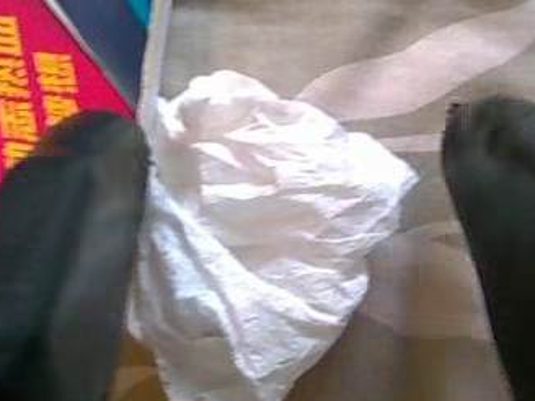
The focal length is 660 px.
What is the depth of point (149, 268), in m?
0.097
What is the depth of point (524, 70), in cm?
11.1
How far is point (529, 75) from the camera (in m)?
0.111
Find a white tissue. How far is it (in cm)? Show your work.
Position in the image: (273, 201)
Edges: (170, 400), (305, 105)
Size in pixels = √((305 - 170)² + (400 - 105)²) = 324 px
Physical size ≈ 5.2 cm
Distance from the camera = focal length · physical size / size in pixels = 660 · 5.2 / 324 = 10.6 cm
